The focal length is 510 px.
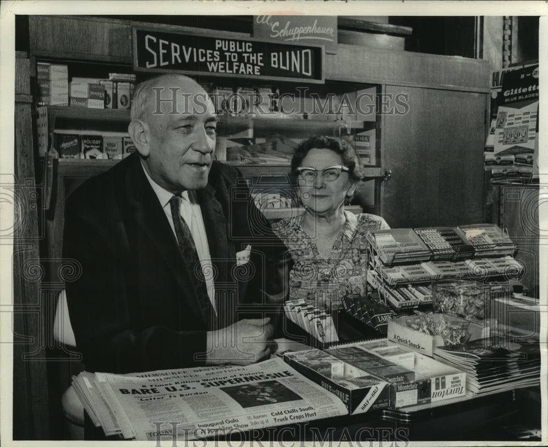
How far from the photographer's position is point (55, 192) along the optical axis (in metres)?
2.30

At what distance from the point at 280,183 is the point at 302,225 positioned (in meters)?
0.24

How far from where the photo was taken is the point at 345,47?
8.29ft

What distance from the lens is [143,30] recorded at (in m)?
2.31

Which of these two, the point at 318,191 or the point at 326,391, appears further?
the point at 318,191

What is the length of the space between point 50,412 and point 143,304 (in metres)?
0.66

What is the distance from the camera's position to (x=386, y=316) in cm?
251

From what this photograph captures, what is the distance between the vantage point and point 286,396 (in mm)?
2039

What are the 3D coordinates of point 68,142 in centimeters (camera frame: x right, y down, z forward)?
(-94, -37, 230)

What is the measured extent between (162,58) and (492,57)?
1714 mm

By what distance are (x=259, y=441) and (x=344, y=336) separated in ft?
2.09

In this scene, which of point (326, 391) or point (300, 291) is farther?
point (300, 291)

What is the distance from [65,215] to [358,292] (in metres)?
1.45

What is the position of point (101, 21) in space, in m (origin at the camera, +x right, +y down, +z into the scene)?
(-0.78, -0.91, 2.27)

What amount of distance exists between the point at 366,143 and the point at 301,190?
41 cm

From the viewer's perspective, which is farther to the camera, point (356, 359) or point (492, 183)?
point (492, 183)

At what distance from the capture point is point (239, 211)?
8.00 feet

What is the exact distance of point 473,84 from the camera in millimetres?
2662

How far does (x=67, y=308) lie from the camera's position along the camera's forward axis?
235cm

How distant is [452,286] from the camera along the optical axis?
8.49ft

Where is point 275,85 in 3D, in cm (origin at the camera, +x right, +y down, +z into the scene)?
(1, -67, 244)
